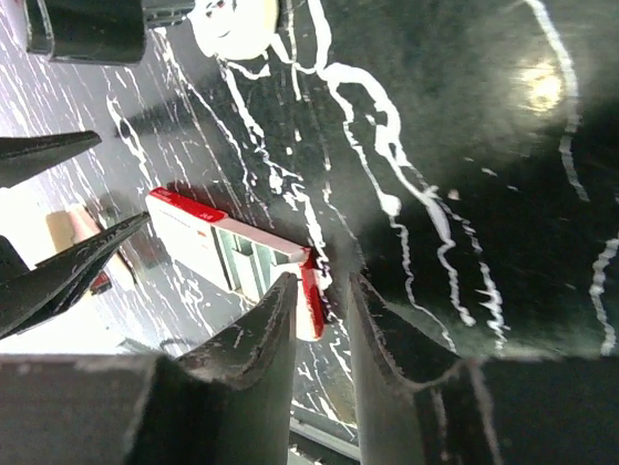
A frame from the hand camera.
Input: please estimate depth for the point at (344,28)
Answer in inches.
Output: Looks like 4.2 inches.
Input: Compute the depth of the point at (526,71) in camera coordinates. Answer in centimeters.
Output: I'd say 8.0 centimeters.
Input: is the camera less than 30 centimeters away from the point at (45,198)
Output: no
